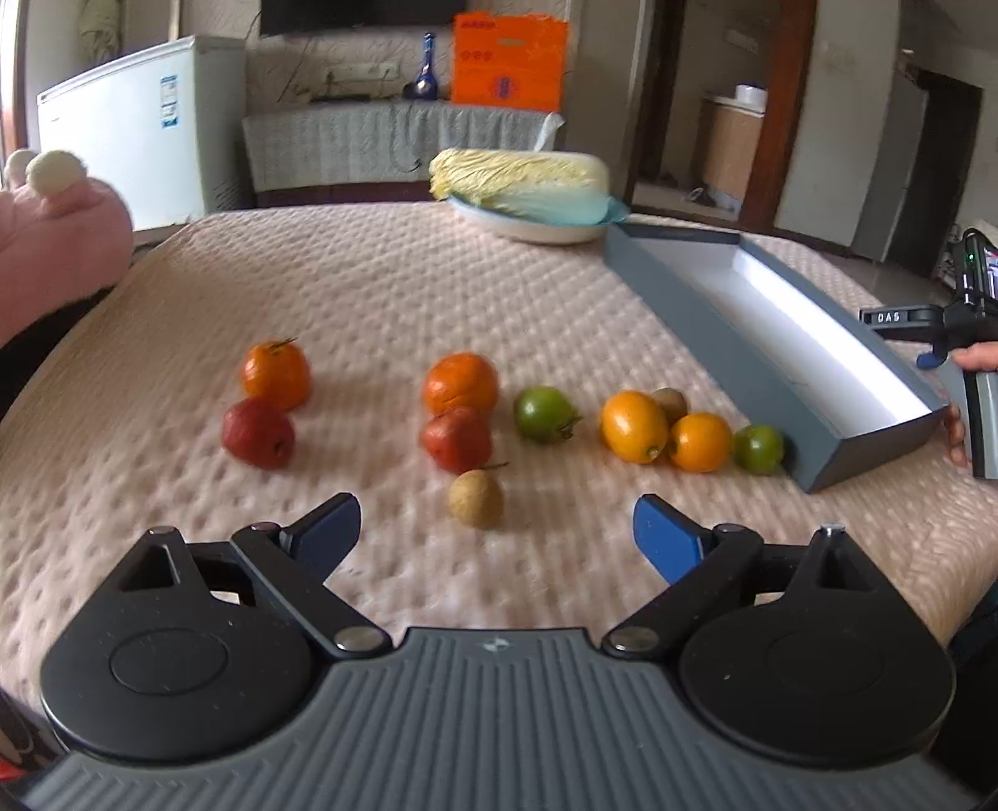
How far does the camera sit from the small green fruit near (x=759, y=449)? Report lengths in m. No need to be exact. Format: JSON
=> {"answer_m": 0.22}
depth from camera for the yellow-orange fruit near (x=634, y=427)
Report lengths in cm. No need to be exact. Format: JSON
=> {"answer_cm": 22}
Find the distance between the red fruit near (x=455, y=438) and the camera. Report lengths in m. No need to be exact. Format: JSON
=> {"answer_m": 0.20}
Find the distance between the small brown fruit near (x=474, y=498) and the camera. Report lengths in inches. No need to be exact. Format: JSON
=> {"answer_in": 7}
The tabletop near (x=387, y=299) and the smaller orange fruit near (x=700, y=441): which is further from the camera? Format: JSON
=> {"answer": "tabletop"}
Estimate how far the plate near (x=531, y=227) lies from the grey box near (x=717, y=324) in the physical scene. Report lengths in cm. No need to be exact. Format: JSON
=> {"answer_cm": 21}
